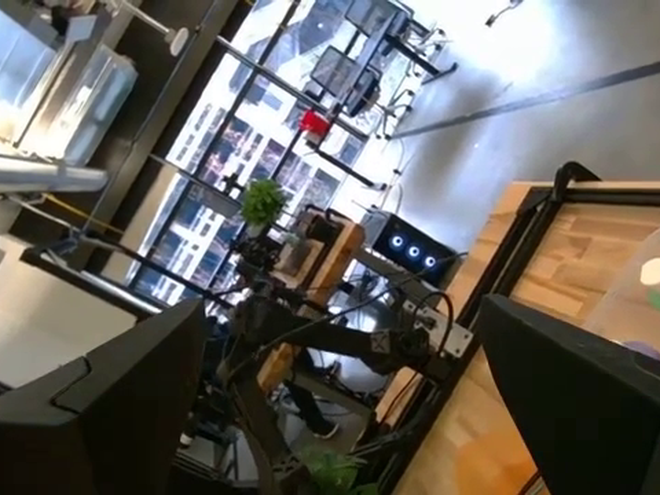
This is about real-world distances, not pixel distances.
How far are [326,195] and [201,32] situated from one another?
1.860 m

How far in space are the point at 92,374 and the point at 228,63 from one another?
4.455 metres

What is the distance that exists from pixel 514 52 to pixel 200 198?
2.914 metres

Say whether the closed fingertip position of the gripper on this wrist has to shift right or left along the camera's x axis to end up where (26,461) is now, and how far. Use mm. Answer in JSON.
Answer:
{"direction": "left", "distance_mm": 38}

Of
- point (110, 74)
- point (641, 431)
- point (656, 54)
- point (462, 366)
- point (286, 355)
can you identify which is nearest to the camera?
point (641, 431)

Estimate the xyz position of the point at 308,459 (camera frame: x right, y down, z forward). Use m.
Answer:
(-0.033, 0.322, 0.679)

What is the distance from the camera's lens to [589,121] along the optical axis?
2.290 m

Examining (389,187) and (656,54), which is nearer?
(656,54)

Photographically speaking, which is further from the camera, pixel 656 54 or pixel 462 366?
pixel 656 54

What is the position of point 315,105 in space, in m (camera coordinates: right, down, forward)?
(-0.144, -1.362, 4.279)

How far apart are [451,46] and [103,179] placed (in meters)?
3.818

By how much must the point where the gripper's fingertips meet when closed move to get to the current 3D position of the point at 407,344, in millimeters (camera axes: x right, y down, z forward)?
(125, 146, 656)

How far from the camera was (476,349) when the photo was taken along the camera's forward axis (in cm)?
80.3

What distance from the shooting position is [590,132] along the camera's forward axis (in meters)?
2.233

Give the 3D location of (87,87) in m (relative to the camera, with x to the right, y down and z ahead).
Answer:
(-1.938, -1.278, 3.456)

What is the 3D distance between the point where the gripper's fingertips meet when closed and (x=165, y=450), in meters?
0.050

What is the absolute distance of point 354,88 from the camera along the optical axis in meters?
4.389

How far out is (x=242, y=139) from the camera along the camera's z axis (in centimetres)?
416.1

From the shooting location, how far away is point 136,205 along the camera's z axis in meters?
4.073

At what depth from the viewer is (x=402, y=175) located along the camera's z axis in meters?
4.403

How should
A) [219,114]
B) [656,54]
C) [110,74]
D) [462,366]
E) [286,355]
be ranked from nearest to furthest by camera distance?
[462,366] → [286,355] → [656,54] → [110,74] → [219,114]

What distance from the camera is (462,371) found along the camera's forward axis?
0.804m

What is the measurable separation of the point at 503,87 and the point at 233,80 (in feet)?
7.665

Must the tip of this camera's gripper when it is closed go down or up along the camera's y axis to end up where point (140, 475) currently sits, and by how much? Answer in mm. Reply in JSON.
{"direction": "down", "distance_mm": 20}

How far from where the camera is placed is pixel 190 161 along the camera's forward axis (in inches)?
161.04

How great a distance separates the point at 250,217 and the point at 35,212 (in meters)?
3.140

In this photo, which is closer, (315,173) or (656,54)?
(656,54)
